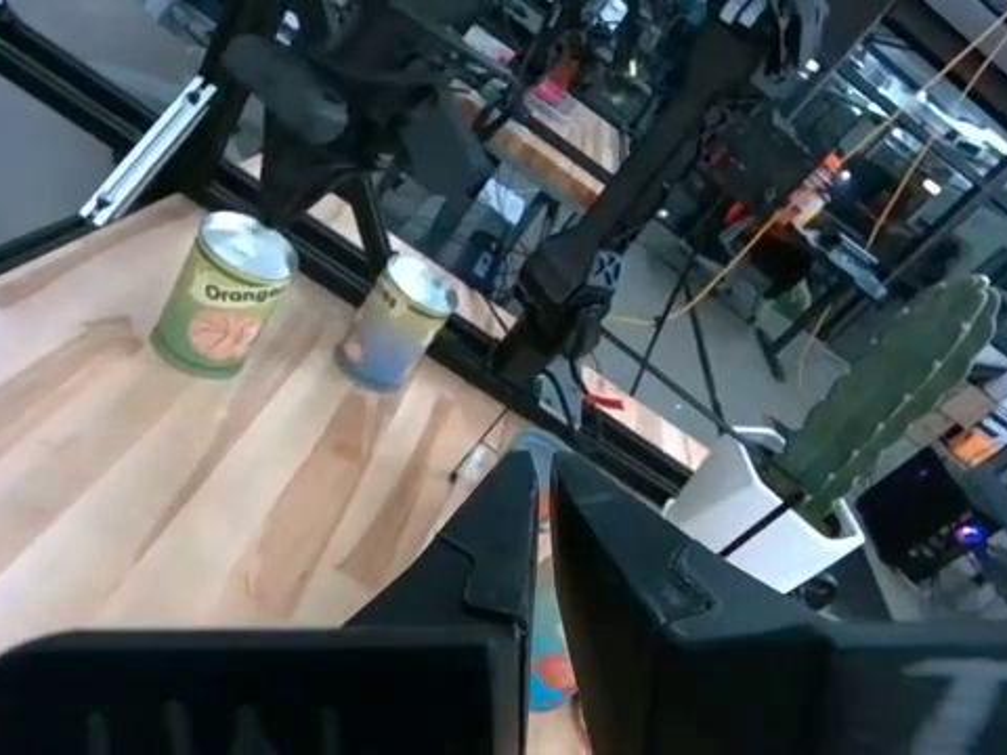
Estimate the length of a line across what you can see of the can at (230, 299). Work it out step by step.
Physical span ≈ 6.0 cm
Endpoints: (179, 277), (267, 316)
Span in the image = √((267 - 179)² + (316 - 277)²) = 96 px
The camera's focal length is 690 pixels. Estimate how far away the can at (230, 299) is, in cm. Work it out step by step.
Depth = focal length · physical span / span in the image = 690 · 6.0 / 96 = 43.1 cm
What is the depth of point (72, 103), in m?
0.603
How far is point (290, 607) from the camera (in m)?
0.392
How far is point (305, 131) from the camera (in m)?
0.369
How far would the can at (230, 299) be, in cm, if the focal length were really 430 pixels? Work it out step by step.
Depth = focal length · physical span / span in the image = 430 · 6.0 / 96 = 26.9 cm
